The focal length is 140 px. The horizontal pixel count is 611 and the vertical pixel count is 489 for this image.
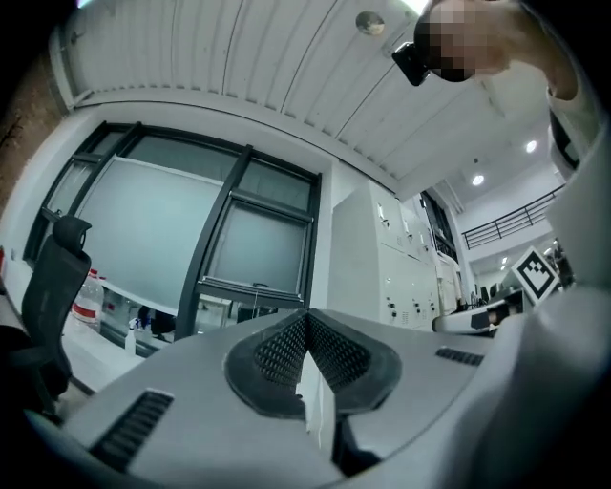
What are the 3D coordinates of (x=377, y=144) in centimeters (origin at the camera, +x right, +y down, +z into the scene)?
(93.9, -127.8, 156.3)

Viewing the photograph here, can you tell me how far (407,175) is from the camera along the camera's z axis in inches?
74.79

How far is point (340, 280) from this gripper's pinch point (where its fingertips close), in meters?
0.80

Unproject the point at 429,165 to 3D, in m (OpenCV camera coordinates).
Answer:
(1.783, -1.109, 1.562)

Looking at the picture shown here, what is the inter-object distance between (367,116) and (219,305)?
239.3 centimetres

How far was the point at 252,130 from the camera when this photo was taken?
126.5 centimetres

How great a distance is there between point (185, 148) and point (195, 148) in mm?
120

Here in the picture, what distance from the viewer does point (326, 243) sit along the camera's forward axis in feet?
3.84

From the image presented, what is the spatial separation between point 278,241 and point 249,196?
49.1cm

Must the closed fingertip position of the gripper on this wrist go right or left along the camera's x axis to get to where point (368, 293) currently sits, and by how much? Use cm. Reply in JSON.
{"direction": "right", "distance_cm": 29.2}

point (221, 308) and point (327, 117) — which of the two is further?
point (327, 117)

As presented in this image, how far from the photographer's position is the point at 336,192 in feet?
4.54

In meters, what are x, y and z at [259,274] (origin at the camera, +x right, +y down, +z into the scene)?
(-0.390, 0.272, 1.165)

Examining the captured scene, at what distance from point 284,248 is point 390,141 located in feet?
6.19

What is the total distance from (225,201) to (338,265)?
106.4 centimetres

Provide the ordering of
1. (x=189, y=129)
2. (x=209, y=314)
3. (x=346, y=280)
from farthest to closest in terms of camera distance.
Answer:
1. (x=189, y=129)
2. (x=209, y=314)
3. (x=346, y=280)

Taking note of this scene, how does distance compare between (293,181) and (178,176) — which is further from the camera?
(293,181)

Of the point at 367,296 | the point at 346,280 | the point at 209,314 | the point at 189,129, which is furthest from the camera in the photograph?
the point at 189,129

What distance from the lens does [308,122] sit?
142.4cm

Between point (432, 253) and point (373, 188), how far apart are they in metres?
0.89

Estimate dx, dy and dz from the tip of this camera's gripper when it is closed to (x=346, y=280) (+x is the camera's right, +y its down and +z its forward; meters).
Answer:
(0.228, 0.169, 0.702)

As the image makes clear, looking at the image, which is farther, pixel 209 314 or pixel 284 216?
pixel 284 216

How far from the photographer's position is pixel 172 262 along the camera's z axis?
0.87 meters

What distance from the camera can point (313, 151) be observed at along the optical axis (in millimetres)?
1483

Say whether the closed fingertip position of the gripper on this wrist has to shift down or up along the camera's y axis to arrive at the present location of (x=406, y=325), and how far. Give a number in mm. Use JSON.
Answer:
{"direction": "down", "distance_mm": 385}

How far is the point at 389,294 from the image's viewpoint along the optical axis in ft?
2.01

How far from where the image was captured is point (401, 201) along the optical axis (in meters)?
2.14
